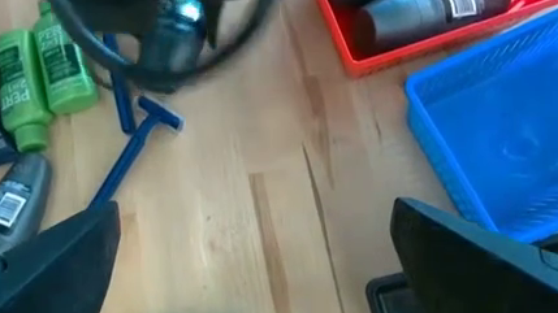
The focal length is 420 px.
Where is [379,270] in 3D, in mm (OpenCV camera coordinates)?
(67, 78, 302)

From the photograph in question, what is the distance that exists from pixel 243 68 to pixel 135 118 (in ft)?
0.309

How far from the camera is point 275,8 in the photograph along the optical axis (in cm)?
34.5

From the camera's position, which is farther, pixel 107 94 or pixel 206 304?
pixel 107 94

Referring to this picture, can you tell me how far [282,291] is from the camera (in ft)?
0.977

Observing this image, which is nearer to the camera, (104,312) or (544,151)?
(104,312)

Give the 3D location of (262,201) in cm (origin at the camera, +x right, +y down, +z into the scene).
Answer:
(-1.3, 3.3, 31.1)

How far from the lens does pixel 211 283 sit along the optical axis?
0.298 m

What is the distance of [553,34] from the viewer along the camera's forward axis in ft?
1.005

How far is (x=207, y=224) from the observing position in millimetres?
307

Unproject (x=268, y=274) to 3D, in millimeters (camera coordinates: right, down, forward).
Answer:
(-8, 83, 300)

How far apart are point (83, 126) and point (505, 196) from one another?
12.35 inches

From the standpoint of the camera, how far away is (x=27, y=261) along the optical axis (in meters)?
0.067

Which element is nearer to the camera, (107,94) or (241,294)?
(241,294)

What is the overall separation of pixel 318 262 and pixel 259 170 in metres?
0.077

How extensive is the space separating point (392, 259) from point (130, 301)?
18.6 centimetres

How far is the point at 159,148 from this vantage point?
319 mm

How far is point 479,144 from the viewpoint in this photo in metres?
0.318

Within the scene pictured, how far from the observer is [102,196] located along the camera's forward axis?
0.302 metres

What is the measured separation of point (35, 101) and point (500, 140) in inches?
13.41

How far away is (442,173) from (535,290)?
0.239 m
